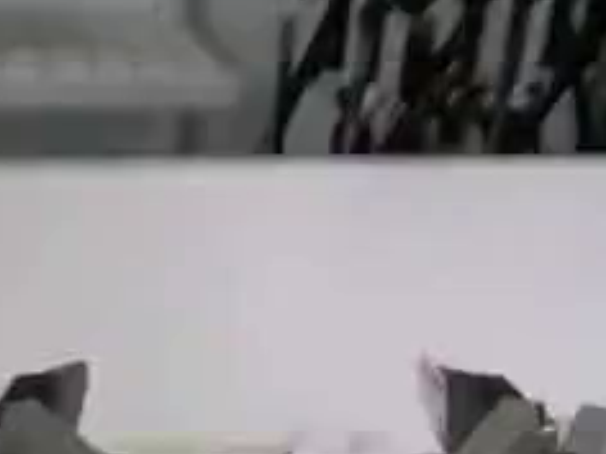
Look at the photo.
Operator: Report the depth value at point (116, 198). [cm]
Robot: 54.0 cm
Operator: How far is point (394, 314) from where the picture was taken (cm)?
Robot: 45.9 cm
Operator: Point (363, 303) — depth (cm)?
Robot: 46.5 cm
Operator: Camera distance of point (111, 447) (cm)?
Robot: 33.7 cm
